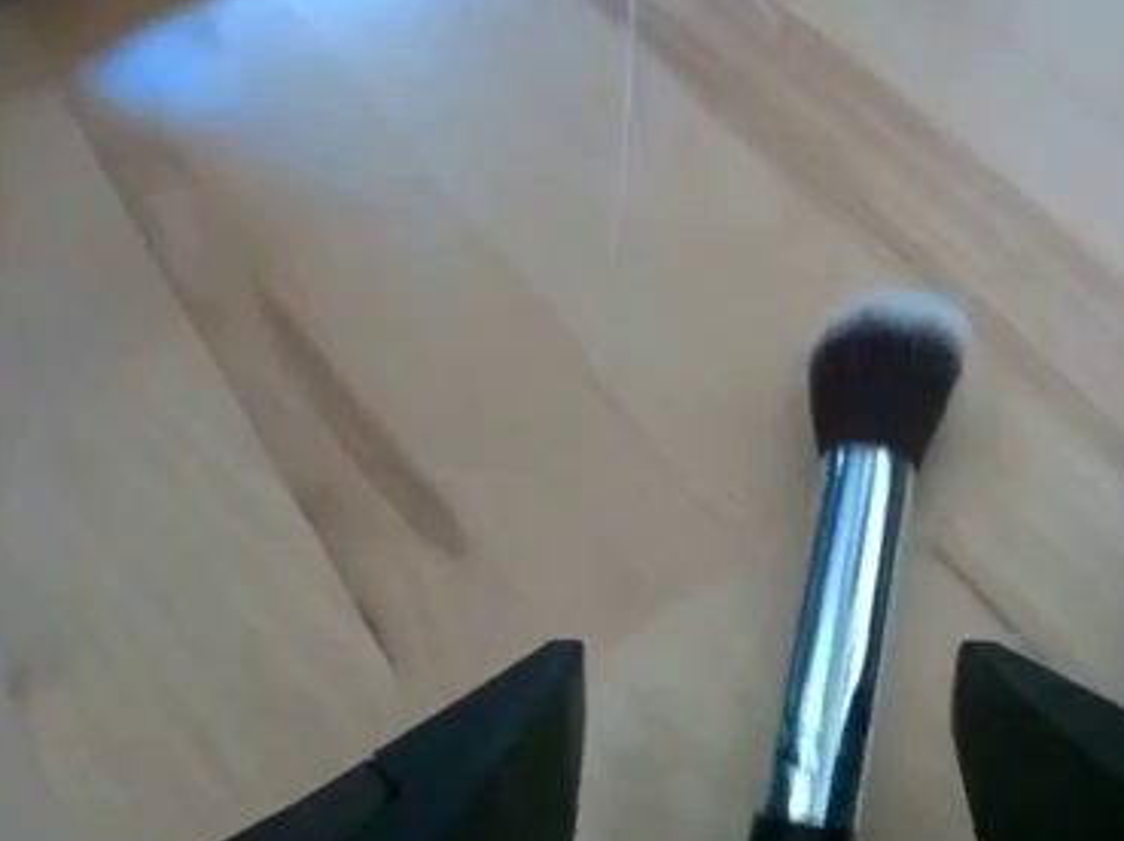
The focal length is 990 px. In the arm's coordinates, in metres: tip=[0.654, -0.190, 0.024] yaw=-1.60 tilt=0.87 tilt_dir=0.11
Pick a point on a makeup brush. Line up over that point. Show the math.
Makeup brush: pixel (857, 531)
Spot straight below the gripper: (787, 714)
Offset right in the image ~ 0.010 m
Offset up in the image ~ 0.023 m
Image right, in the arm's axes = (cos(yaw), sin(yaw)) = (cos(-1.60), sin(-1.60)) = (-0.029, -1.000)
Image up, in the arm's axes = (-sin(yaw), cos(yaw)) = (1.000, -0.029)
Move = offset right * image right + offset up * image up = 0.010 * (-0.029, -1.000) + 0.023 * (1.000, -0.029) = (0.023, -0.011) m
Target = tip + move = (0.654, -0.190) + (0.023, -0.011) = (0.677, -0.201) m
Distance to move = sqrt(0.023**2 + (-0.011)**2) = 0.025 m
Lined up before moving (within 0.02 m)? 0.025 >= 0.02, so no
